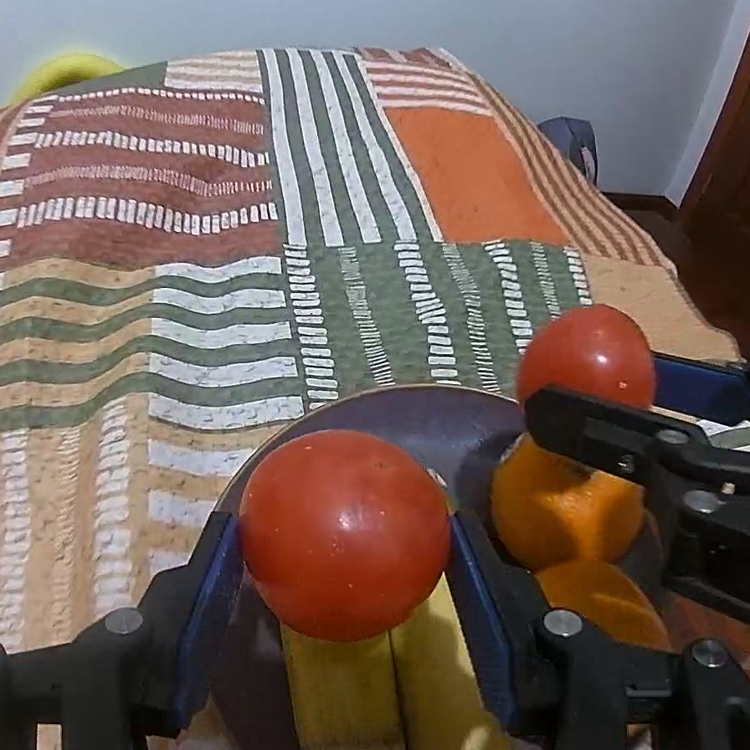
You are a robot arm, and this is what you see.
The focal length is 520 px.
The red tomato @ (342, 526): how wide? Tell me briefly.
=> Roughly 0.046 meters.
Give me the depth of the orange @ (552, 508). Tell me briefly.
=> Around 0.172 meters.
